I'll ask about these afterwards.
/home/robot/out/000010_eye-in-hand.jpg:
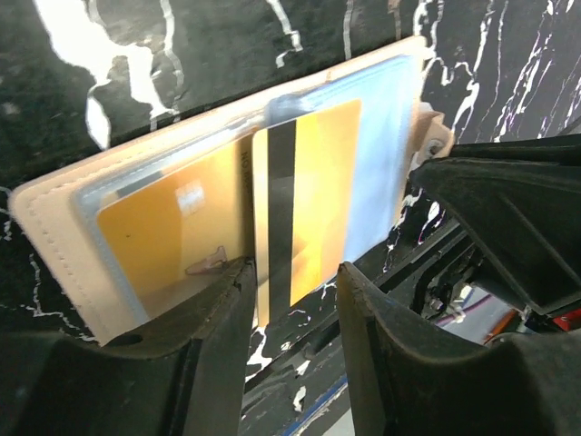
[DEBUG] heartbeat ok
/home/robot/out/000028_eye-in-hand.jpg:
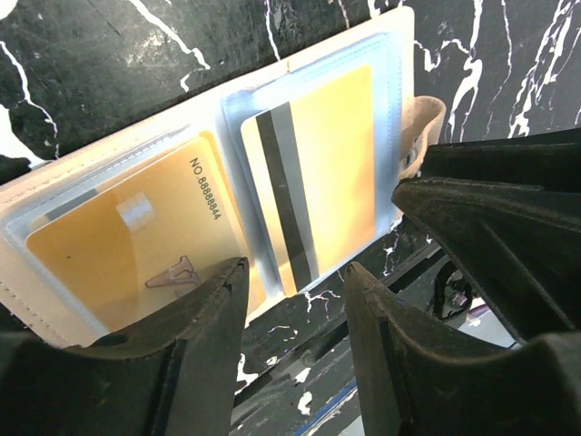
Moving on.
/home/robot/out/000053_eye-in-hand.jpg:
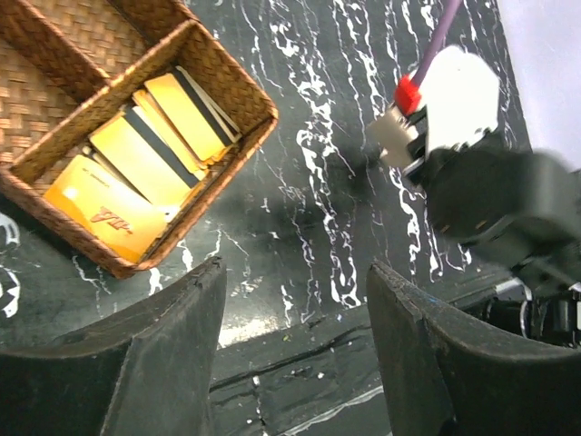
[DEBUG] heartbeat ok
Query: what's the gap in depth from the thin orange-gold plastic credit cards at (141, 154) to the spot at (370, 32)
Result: Approximately 0.205 m
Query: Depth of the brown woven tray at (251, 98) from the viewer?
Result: Approximately 0.362 m
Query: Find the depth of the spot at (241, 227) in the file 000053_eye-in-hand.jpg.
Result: Approximately 0.404 m
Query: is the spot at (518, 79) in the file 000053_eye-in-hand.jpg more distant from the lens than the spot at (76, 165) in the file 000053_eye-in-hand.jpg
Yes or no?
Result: Yes
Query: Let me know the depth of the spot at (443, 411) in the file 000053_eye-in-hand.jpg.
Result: Approximately 0.070 m
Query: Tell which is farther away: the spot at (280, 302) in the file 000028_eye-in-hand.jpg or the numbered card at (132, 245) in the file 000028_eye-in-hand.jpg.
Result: The spot at (280, 302) in the file 000028_eye-in-hand.jpg
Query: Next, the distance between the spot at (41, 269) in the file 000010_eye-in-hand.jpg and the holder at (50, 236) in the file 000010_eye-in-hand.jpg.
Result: Approximately 0.012 m
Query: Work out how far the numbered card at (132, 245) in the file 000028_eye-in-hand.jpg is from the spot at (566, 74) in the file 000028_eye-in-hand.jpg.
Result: Approximately 0.289 m
